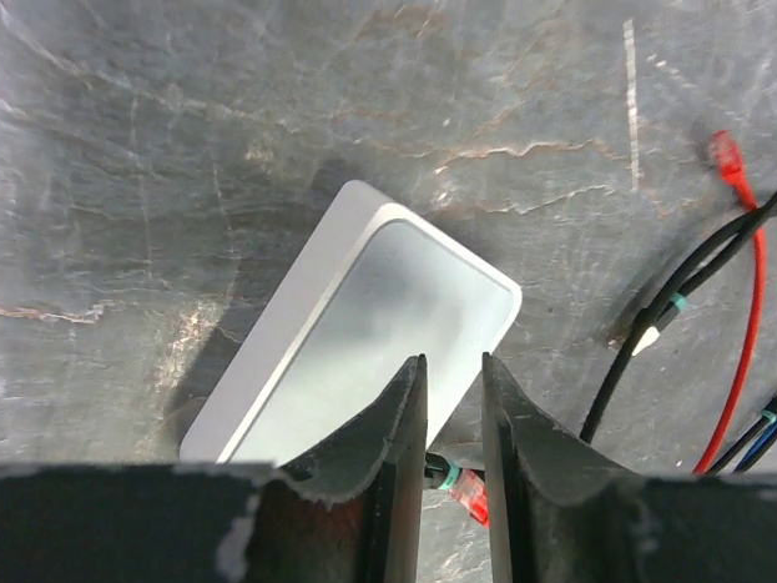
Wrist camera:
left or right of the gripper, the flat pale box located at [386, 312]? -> Left
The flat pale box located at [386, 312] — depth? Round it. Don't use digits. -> Sixteen centimetres
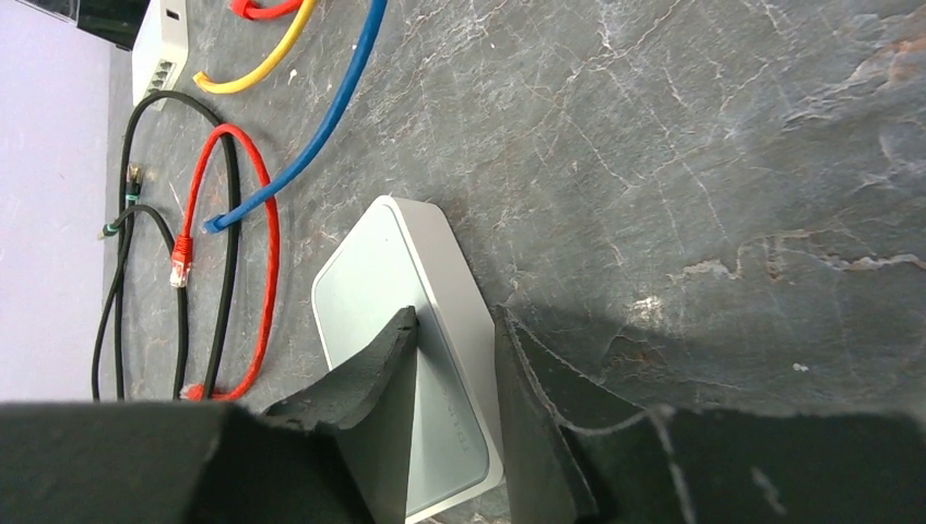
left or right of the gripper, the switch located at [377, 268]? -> Left
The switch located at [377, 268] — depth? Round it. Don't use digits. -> Sixteen centimetres
